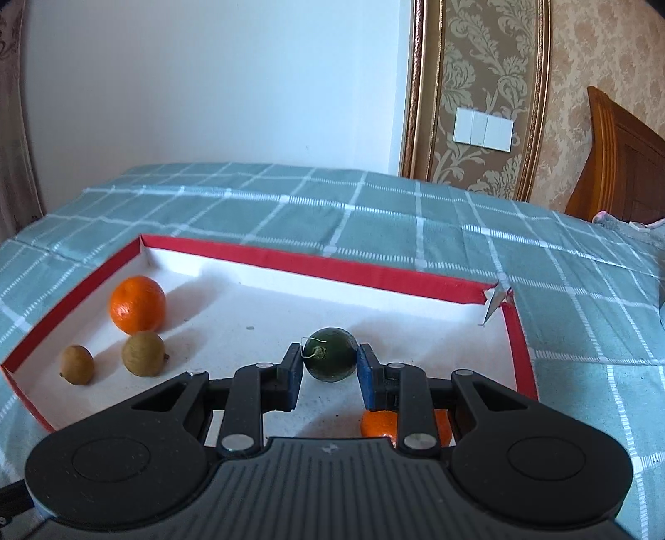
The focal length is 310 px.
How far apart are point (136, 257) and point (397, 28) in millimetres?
776

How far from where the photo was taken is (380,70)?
0.652 metres

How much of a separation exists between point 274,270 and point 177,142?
2.371 feet

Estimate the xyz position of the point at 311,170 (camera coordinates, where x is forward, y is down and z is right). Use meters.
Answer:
(0.525, -0.186, -0.032)

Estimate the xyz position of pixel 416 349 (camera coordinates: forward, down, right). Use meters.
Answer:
(0.200, 0.049, 0.059)

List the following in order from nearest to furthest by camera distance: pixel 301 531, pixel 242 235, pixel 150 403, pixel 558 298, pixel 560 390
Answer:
pixel 301 531, pixel 150 403, pixel 560 390, pixel 558 298, pixel 242 235

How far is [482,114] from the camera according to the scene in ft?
2.077

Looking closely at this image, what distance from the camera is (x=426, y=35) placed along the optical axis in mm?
521

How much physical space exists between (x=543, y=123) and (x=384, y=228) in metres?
0.704

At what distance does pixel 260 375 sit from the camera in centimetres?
9.2

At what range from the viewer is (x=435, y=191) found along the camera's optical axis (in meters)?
0.475

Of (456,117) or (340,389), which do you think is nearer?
(340,389)

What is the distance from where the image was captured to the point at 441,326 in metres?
0.217

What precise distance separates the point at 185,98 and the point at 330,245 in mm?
681

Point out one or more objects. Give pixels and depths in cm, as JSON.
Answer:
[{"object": "white switch plate", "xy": [483, 128], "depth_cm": 65.4}]

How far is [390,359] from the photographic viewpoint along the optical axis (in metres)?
0.194

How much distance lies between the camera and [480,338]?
20.6 centimetres

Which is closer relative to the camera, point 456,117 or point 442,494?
point 442,494
